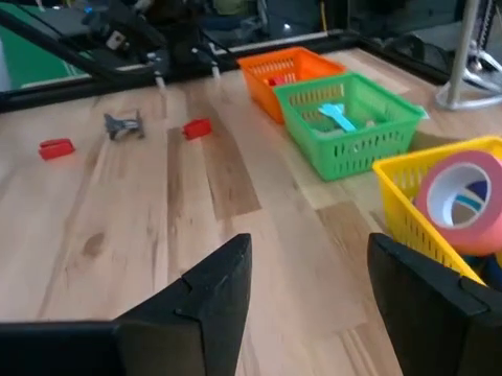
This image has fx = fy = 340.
jaw tips to the pink tape roll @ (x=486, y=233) forward along the approach axis:
0.068 meters
TCP proximity winner the yellow basket @ (x=400, y=170) vs the green basket @ (x=342, y=153):
the yellow basket
the pink tape roll offset left or right of the fingertips:
right 0.100 meters
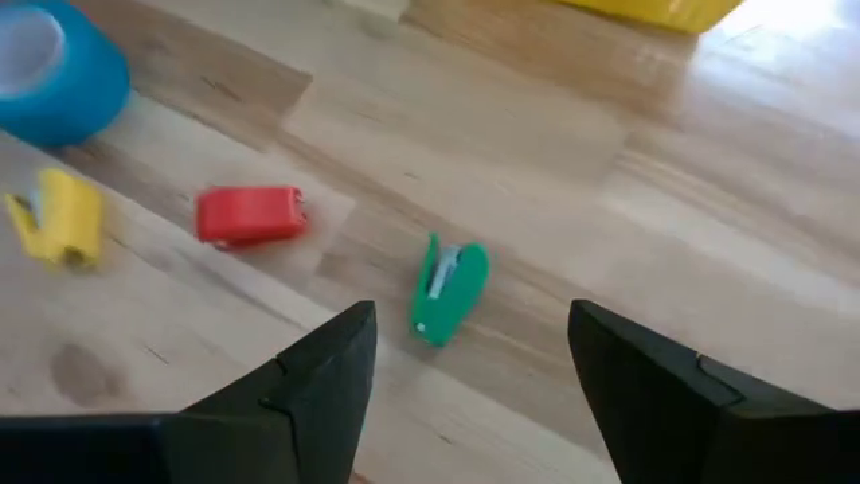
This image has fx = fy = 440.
jaw tips to the small green stapler forward along the approach axis:
0.049 meters
the small green stapler offset left or right of the fingertips:
left 0.005 meters
